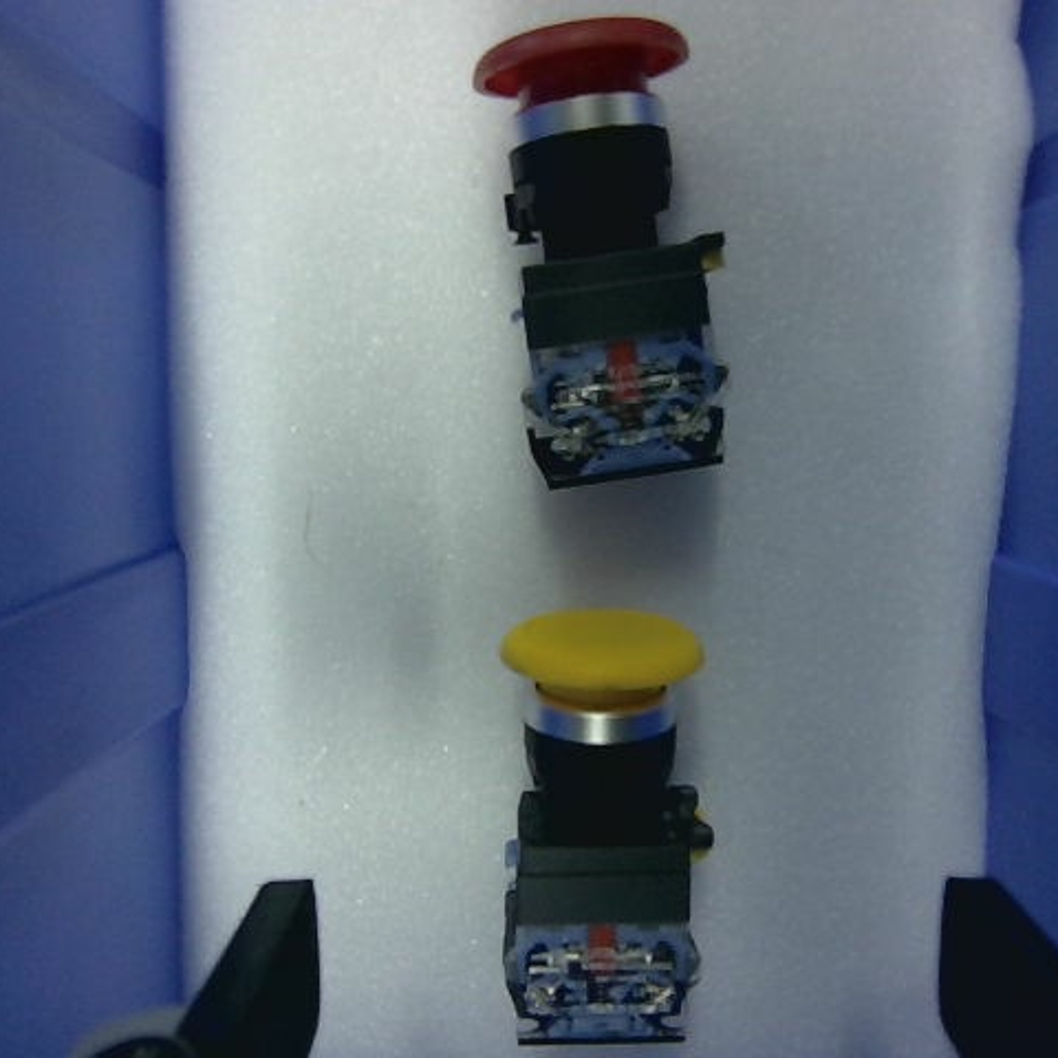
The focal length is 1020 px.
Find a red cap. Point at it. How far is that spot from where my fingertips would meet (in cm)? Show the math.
Where the fingertips would meet: pixel (638, 899), depth: about 16.0 cm
Red cap: pixel (585, 56), depth: about 16.9 cm
Forward = object depth - fingertip depth = 16.9 - 16.0 = 0.9 cm
Right of the fingertips: about -0.8 cm
Down from the fingertips: about -13.7 cm
Straight-line distance = sqrt(forward^2 + right^2 + down^2) = sqrt(0.9^2 + (-0.8)^2 + (-13.7)^2) = 13.8 cm
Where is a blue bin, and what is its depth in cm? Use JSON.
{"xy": [16, 578], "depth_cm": 15.3}
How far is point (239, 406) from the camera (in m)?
0.207
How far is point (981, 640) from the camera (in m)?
0.215
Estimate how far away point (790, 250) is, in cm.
20.6
